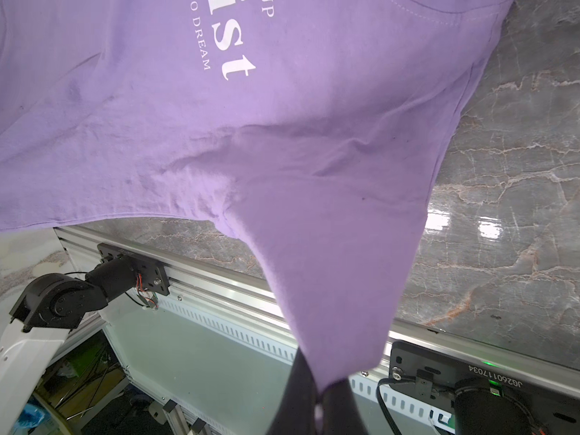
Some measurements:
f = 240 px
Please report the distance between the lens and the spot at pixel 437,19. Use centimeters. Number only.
15.4
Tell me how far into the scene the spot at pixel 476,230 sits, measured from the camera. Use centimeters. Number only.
19.0
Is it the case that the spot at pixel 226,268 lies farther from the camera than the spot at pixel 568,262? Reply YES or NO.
YES
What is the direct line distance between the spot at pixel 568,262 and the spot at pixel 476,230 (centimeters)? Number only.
6.6
